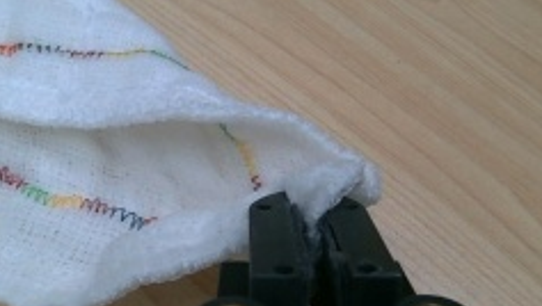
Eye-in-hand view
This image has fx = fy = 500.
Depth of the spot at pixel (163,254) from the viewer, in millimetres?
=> 111
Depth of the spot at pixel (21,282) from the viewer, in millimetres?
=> 110
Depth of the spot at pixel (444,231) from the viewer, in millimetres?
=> 156
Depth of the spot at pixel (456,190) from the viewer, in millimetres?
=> 166
